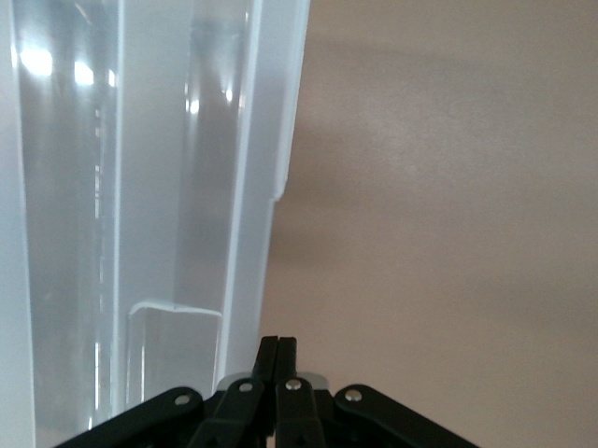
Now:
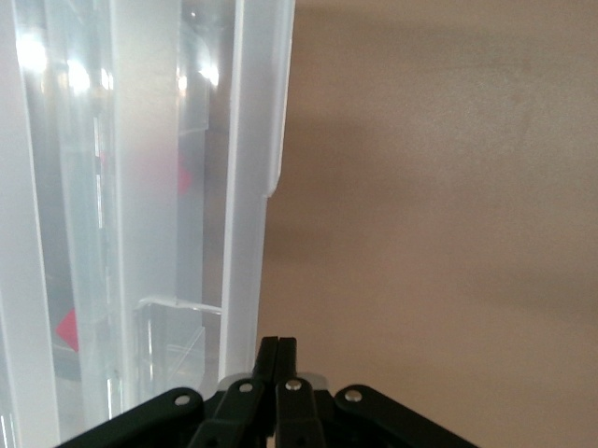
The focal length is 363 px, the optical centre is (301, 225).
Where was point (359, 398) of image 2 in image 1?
on the gripper
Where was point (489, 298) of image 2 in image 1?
[280, 286]
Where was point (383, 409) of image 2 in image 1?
on the gripper
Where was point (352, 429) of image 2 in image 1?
on the gripper
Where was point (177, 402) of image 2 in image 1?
on the gripper
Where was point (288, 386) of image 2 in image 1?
on the gripper
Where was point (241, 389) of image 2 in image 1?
on the gripper
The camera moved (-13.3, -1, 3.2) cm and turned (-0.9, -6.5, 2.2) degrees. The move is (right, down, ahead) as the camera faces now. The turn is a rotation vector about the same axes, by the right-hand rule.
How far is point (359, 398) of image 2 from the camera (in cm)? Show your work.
In image 1: it moves with the camera, so can't triangulate
Depth by eye ≈ 10.8 cm
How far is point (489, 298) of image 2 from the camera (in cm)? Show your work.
In image 1: (280, 286)
Lens distortion: small
Corrected for the turn = (280, 286) rotated by (0.9, 6.5, -2.2) degrees = (323, 280)
Parallax in x = 323 − 489 = -166 px
Pixels from centre = 323 − 301 = 22 px
Depth = (focal length × move right − pixels from centre × move ahead) / parallax = (363 × (-13.3) − 22 × 3.2) / (-166) = (-4827.9 − 70.4) / (-166) = -4898.3 / (-166) = 29.5 cm
